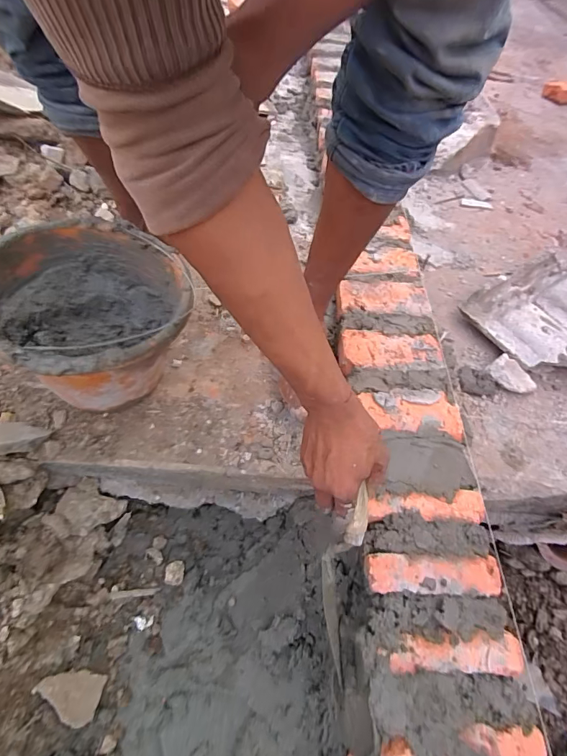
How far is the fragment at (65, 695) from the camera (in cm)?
50.7
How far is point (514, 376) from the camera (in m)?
0.669
